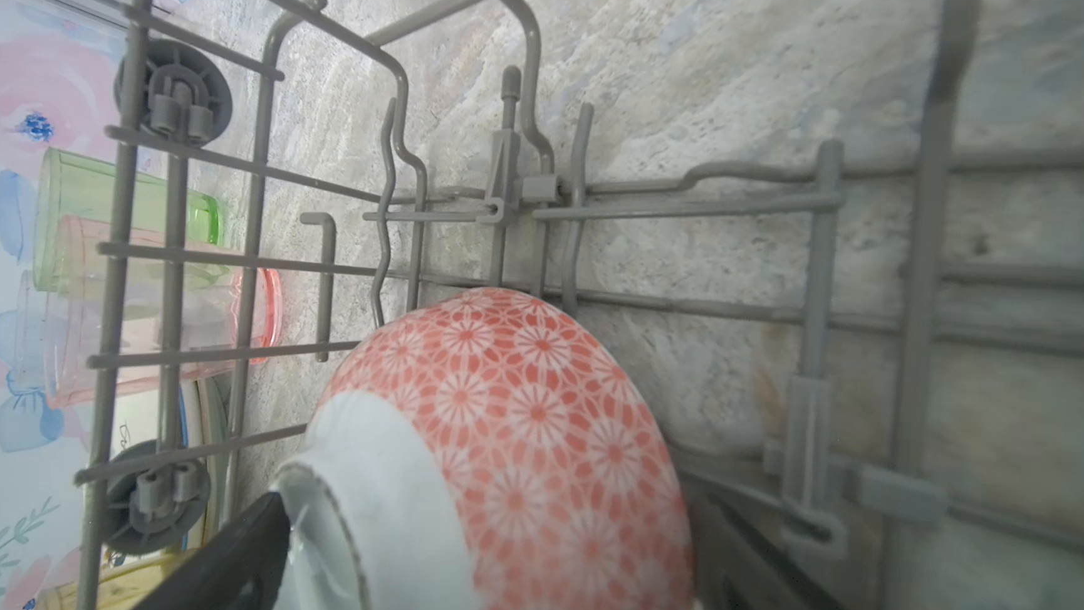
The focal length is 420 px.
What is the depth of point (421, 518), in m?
0.07
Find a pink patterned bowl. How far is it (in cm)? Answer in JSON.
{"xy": [476, 486], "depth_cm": 7.0}
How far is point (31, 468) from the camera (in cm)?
45.9
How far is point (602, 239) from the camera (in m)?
0.12
